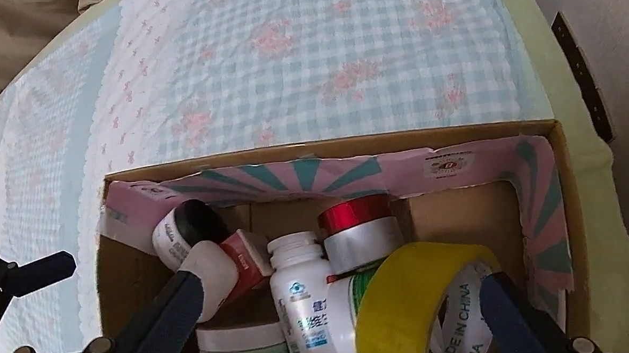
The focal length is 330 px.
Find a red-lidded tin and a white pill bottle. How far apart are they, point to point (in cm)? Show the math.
Red-lidded tin: pixel (361, 230), depth: about 19.7 cm
White pill bottle: pixel (302, 271), depth: about 20.6 cm
Gap in the image plane: about 4.7 cm
Depth gap = 20.6 - 19.7 = 0.9 cm
Straight-line distance = sqrt(gap in the image plane^2 + depth gap^2) = sqrt(4.7^2 + 0.9^2) = 4.8 cm
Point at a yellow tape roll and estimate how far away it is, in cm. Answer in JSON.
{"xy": [399, 307], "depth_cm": 14.7}
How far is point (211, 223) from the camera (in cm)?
24.3
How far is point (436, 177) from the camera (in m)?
0.194
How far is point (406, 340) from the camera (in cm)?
13.8
